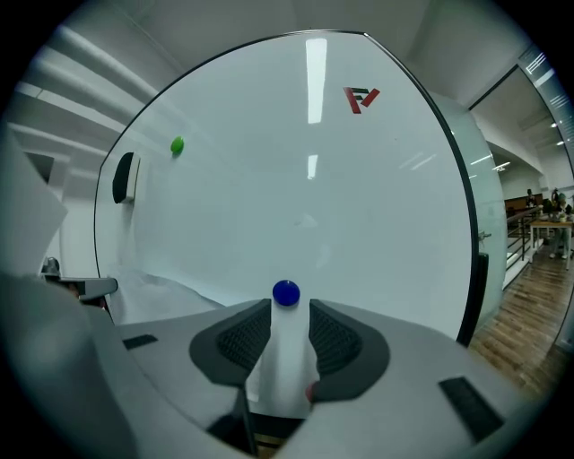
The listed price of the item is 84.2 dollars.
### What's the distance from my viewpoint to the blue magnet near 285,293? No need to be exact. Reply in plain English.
About 14 cm.

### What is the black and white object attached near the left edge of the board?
A whiteboard eraser

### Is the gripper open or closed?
The gripper is open, with a gap between its two fingers.

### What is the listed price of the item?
The listed price is 84.2 dollars.

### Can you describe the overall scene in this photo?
A fisheye view shows a gripper in front of a large, glossy whiteboard with a few small items on its surface. To the right there is a glass panel and an indoor space with a wood-look floor and a table. Ceiling lights reflect off the board.

